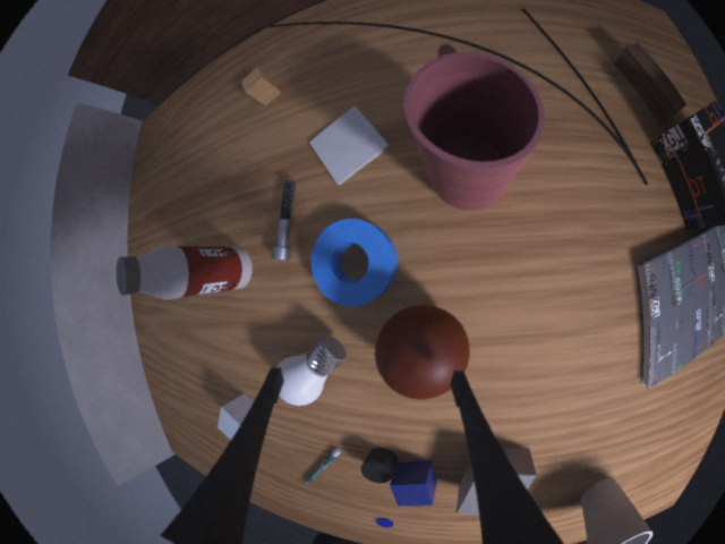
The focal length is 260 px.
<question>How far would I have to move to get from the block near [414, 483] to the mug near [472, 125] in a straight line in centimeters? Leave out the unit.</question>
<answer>30.1</answer>
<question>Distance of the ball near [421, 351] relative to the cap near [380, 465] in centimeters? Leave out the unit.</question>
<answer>14.9</answer>
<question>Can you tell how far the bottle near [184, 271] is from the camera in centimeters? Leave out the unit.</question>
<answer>18.3</answer>
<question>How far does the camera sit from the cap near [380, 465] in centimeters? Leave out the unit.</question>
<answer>20.1</answer>
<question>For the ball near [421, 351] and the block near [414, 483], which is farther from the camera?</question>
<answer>block</answer>
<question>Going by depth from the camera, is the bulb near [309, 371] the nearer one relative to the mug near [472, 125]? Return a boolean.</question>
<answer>False</answer>
